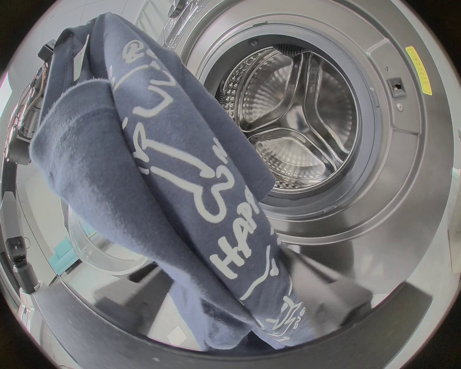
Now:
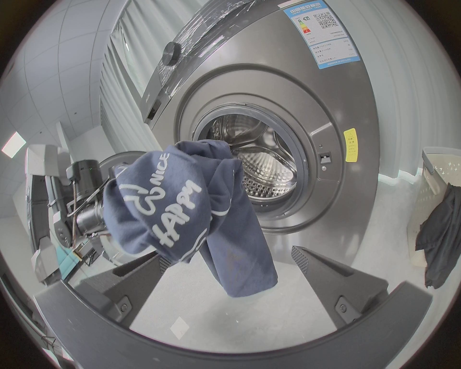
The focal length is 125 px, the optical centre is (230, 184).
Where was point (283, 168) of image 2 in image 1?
[311, 159]
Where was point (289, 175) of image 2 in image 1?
[319, 169]
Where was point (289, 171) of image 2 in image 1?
[320, 162]
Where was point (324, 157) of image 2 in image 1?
[395, 88]
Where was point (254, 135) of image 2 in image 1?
[276, 114]
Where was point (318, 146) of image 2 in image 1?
[384, 69]
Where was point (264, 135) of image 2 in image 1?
[288, 115]
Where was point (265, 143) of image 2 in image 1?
[290, 126]
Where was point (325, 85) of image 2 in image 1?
out of view
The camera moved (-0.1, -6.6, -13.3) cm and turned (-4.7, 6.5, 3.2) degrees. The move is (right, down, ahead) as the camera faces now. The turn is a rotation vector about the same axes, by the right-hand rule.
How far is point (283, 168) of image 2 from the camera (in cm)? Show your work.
Match in image 1: (311, 159)
Lens distortion: too large to triangulate
Estimated depth ≈ 53.5 cm
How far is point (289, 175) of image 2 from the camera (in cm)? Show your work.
Match in image 1: (319, 169)
Lens distortion: too large to triangulate
Estimated depth ≈ 53.6 cm
